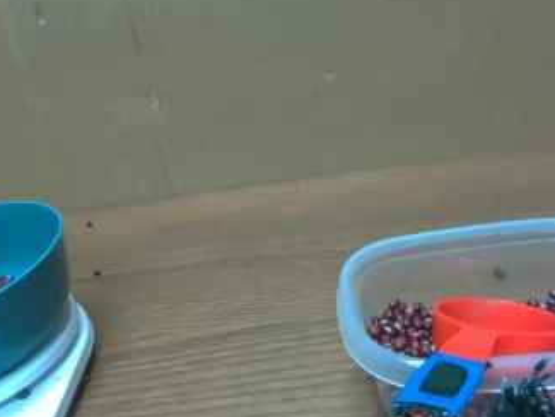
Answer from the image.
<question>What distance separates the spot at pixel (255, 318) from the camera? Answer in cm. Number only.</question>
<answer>41.5</answer>
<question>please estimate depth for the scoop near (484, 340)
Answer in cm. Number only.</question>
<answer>26.1</answer>
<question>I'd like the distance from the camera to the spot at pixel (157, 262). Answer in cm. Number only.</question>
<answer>51.4</answer>
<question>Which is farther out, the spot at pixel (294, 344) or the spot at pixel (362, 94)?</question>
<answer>spot at pixel (362, 94)</answer>
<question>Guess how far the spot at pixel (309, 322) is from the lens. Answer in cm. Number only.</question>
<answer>40.1</answer>
